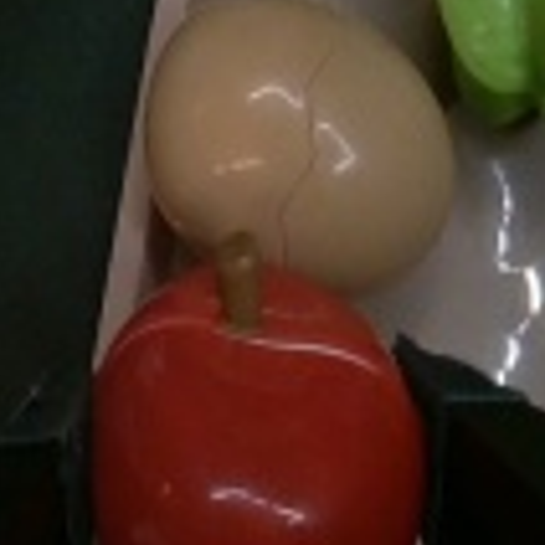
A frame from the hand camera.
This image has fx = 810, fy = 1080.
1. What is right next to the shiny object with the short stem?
A rounded, smooth, egg-like object with a thin crack-like line is right next to it.
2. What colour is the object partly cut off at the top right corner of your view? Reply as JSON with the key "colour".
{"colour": "green"}
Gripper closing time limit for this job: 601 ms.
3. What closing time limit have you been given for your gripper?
601 ms
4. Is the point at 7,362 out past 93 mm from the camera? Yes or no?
Yes
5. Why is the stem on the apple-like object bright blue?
It isn't blue; the stem is brown.
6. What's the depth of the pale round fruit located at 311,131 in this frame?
139 mm
